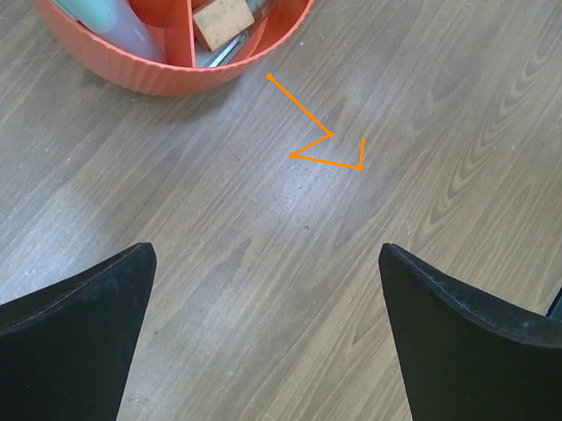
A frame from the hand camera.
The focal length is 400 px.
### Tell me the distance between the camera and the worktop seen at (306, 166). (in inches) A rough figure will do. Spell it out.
twelve inches

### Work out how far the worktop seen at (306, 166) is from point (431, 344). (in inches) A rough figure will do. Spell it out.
nine inches

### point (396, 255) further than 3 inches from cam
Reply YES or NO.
YES

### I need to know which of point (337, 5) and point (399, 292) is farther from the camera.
point (337, 5)

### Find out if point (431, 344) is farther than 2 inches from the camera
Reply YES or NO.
YES

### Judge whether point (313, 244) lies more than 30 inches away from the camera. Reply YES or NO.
NO

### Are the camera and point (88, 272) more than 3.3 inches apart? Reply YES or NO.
YES

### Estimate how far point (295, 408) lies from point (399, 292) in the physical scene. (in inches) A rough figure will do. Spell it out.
ten inches

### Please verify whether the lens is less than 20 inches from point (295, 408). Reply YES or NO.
YES

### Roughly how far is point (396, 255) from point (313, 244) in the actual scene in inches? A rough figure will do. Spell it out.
seven inches

